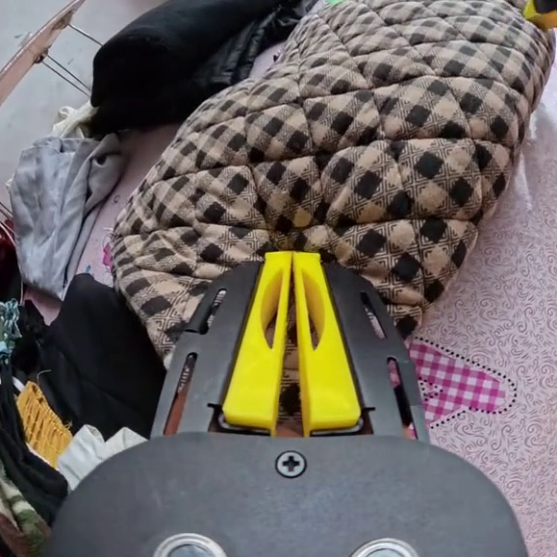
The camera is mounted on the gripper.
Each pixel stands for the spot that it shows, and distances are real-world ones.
**Question:** How far is it from the point at (223, 496) over to the point at (358, 445)?
**Answer:** 0.030 m

**Question:** depth of the point at (272, 451)
**Answer:** 0.051 m

**Question:** what is distance between the point at (348, 382) and the point at (386, 403)
**Answer:** 0.012 m

